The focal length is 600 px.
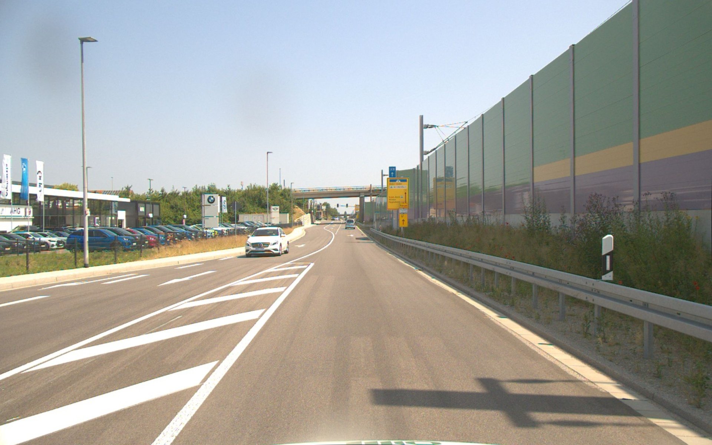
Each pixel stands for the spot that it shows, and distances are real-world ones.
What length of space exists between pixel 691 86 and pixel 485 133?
1658 cm

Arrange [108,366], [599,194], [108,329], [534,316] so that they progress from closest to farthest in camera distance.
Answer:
1. [108,366]
2. [108,329]
3. [534,316]
4. [599,194]

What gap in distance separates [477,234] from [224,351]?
18.0 m

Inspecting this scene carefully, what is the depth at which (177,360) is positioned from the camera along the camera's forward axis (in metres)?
6.57

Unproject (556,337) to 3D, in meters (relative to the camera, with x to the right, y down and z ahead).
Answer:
(2.58, 1.50, 7.94)

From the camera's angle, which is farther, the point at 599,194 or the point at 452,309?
the point at 599,194

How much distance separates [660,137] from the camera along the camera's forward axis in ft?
40.7

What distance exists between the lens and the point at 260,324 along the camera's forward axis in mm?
8826

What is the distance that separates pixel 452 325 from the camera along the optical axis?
8.99 m

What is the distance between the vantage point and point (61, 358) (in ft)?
22.8

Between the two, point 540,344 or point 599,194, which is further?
point 599,194

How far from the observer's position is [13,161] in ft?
174

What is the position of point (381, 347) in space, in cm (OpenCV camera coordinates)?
(23, 149, 731)

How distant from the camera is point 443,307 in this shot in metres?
10.9

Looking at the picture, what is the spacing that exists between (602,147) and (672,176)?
3.37 meters

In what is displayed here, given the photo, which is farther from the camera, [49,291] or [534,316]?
[49,291]

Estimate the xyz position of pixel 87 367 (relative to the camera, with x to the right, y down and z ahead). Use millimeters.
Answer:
(-2942, 1521, 6421)

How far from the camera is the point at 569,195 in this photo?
57.0 ft

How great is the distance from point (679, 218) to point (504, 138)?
45.6 ft

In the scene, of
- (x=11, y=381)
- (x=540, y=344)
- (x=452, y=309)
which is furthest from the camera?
(x=452, y=309)

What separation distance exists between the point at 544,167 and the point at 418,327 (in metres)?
12.4

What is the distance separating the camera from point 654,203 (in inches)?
494

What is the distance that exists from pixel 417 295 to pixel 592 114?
709 cm
